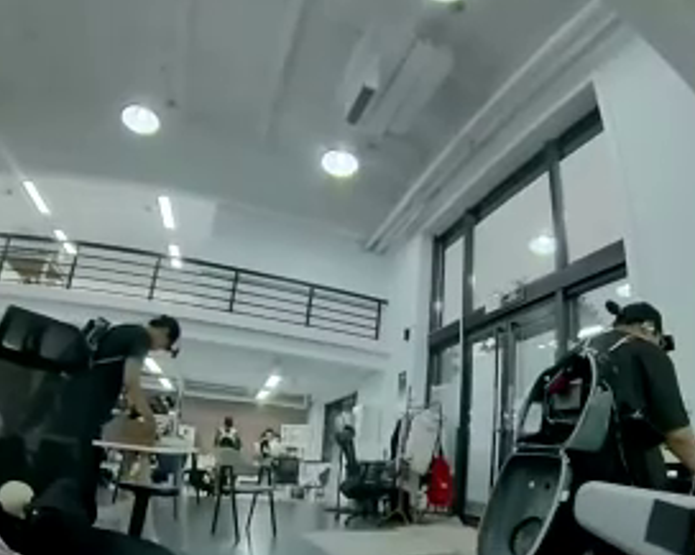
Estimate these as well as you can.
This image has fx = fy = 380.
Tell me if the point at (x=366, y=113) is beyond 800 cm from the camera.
No.
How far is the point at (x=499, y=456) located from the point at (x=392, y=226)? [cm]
~434.6 cm.
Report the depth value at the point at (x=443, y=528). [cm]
~372.6 cm.
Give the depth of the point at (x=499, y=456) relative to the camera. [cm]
~378.1 cm.
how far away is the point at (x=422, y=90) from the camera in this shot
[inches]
~203.1 in.
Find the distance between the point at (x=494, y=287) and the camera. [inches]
~193.2 in.
